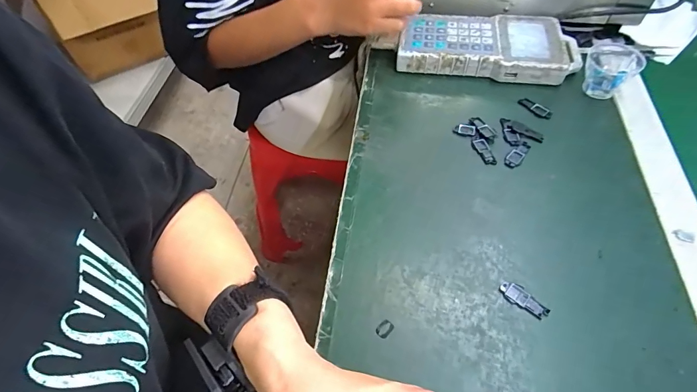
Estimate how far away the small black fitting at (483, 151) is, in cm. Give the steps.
Endpoints: (475, 138), (495, 164)
Real size: about 3.6 cm
Size in pixels = sqrt((495 - 475)^2 + (164 - 138)^2) = 33 px
Focal length: about 380 px
Distance = focal length * real size / size in pixels = 380 * 3.6 / 33 = 41.5 cm
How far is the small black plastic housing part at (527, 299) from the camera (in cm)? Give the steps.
Endpoints: (499, 285), (549, 313)
Real size: about 4.8 cm
Size in pixels = sqrt((549 - 499)^2 + (313 - 285)^2) = 57 px
Distance = focal length * real size / size in pixels = 380 * 4.8 / 57 = 32.0 cm
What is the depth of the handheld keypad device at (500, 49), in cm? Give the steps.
Endpoints: (397, 44), (580, 54)
Real size: about 23.9 cm
Size in pixels = sqrt((580 - 397)^2 + (54 - 44)^2) = 183 px
Distance = focal length * real size / size in pixels = 380 * 23.9 / 183 = 49.6 cm
